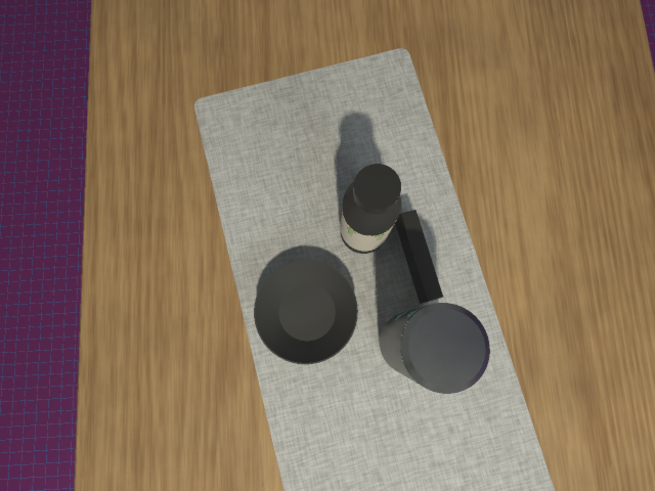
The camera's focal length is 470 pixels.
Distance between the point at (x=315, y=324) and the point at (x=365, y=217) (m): 0.13 m
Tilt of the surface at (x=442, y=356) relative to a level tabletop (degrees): 0°
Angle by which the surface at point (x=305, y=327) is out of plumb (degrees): 90°
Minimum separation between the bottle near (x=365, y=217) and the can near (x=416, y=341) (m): 0.06 m
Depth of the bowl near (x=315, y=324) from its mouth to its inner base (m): 0.02 m
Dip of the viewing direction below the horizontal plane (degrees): 79°
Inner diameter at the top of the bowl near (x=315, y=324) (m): 0.08 m
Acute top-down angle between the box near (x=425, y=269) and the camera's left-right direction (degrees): 75°
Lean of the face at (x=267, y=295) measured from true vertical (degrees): 38°
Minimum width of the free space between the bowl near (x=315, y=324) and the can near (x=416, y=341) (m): 0.02 m
